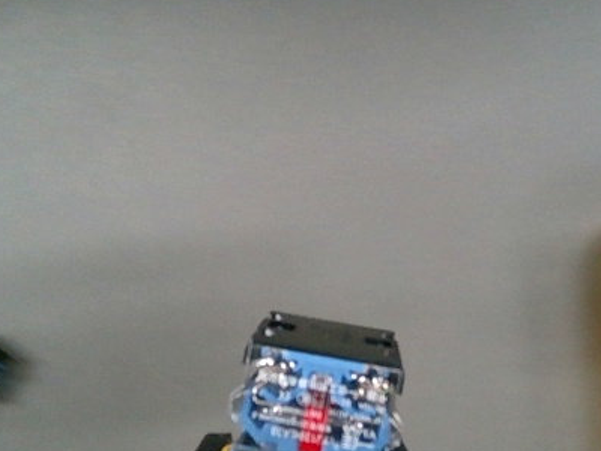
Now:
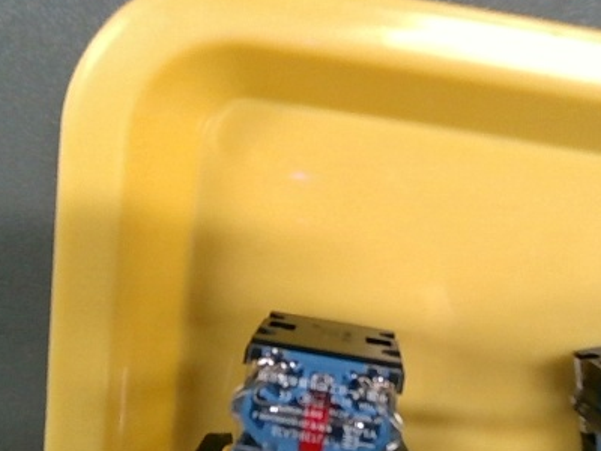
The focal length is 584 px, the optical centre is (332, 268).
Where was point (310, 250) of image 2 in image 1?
out of view
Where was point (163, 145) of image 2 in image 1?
out of view
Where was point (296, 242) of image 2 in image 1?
out of view
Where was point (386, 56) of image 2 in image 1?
out of view
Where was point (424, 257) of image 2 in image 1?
out of view
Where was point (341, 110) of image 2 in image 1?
out of view
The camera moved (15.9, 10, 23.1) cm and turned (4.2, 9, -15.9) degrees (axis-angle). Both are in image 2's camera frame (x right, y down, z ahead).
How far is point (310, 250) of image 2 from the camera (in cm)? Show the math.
Match in image 1: out of view, so can't triangulate
Estimated depth: about 15.9 cm
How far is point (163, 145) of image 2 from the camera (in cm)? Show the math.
Match in image 1: out of view, so can't triangulate
Estimated depth: about 13.3 cm
